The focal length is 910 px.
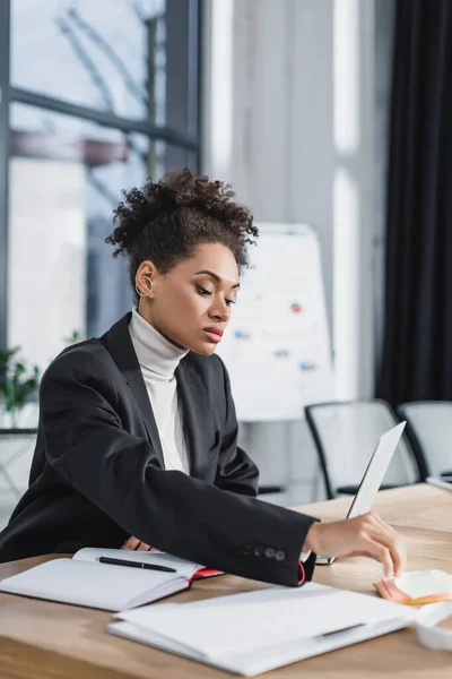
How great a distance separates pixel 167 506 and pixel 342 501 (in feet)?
3.85

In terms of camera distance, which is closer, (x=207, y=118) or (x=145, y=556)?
(x=145, y=556)

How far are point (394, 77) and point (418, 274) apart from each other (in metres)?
1.20

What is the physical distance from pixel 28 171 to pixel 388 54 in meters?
2.48

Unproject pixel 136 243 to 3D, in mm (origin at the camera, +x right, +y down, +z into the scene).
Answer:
(-190, -202, 1933)

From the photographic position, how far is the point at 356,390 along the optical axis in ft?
18.0

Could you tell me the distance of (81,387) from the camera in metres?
1.67

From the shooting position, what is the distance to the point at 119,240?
1.99 meters

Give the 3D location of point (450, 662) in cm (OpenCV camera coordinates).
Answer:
(26, 38, 107)

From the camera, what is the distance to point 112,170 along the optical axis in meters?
4.82

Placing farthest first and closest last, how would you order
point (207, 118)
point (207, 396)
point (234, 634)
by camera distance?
point (207, 118)
point (207, 396)
point (234, 634)

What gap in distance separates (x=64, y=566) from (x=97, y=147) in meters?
3.57

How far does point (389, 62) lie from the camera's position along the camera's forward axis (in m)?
5.63

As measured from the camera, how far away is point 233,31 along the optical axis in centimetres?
532

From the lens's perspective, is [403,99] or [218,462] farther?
[403,99]

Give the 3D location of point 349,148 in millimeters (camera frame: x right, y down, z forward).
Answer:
(730, -1124, 5398)

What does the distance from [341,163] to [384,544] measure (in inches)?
168

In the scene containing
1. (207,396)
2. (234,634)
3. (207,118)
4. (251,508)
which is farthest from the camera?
(207,118)

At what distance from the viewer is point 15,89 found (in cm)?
426

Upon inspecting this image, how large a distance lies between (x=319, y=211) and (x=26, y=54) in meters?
1.89

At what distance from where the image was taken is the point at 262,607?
4.05 feet

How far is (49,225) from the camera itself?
453 cm

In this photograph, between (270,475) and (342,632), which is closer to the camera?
(342,632)
